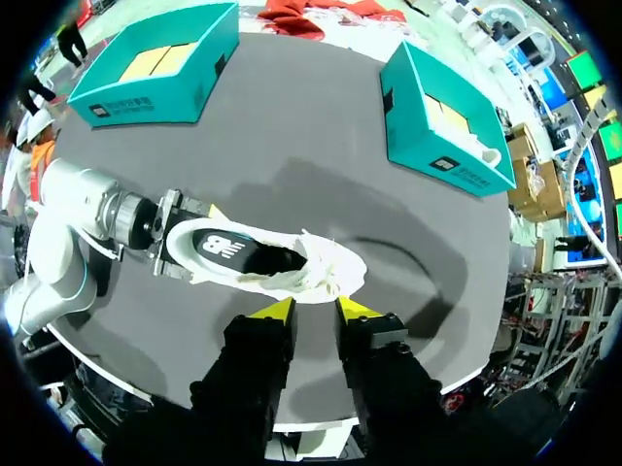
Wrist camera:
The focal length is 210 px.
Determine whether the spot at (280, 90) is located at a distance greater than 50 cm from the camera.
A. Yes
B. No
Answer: B
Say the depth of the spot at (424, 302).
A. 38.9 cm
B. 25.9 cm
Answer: A
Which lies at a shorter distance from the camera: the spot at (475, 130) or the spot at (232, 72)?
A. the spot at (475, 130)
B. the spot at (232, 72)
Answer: B
